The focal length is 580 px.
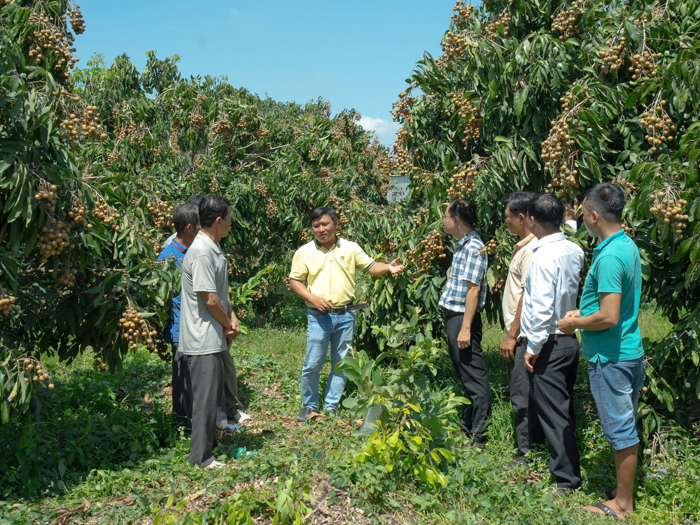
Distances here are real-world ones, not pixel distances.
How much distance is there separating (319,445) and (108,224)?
2.06 meters

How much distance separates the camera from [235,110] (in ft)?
28.6

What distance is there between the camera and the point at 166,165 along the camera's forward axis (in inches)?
346

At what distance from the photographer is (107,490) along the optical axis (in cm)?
351

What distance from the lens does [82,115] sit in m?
3.65

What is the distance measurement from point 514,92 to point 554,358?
213 centimetres

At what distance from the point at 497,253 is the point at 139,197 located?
3188 millimetres

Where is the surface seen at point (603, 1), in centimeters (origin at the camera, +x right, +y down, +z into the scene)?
(189, -195, 433)

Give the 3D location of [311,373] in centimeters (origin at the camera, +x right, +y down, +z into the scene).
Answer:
(-32, 91, 479)

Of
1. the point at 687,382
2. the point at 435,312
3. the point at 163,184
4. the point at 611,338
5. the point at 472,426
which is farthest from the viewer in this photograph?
the point at 163,184

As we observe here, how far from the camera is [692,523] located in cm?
320

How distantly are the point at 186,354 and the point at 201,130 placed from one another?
19.4 ft

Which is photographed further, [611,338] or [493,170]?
[493,170]

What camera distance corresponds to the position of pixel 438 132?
5.56 meters

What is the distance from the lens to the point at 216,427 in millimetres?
4358

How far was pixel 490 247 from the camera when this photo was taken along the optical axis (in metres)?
4.57

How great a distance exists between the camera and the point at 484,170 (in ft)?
15.2

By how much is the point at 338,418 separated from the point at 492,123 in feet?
8.98

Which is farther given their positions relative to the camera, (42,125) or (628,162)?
(628,162)

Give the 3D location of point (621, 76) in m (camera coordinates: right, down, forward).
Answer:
(2.02, -1.39, 4.32)

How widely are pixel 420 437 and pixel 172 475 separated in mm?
1631

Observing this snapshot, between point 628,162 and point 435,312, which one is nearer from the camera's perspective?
point 628,162

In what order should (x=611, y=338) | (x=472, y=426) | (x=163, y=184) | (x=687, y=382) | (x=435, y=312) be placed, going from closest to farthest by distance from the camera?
1. (x=611, y=338)
2. (x=687, y=382)
3. (x=472, y=426)
4. (x=435, y=312)
5. (x=163, y=184)
